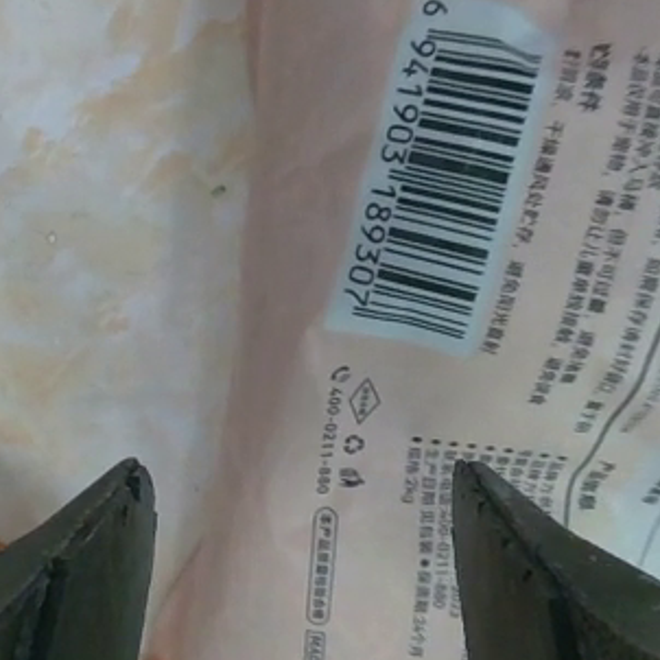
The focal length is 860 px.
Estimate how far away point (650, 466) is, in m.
0.201
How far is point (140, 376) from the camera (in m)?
0.245
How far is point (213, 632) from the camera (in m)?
0.218
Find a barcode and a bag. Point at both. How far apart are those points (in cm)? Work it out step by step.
Barcode: at (435, 215), depth ≈ 17.2 cm
Bag: at (621, 237), depth ≈ 16.9 cm
Gap in the image plane ≈ 3.7 cm
Depth gap = 17.2 - 16.9 = 0.3 cm
Total distance = √(gap in the image plane² + depth gap²) = √(3.7² + 0.3²) = 3.7 cm
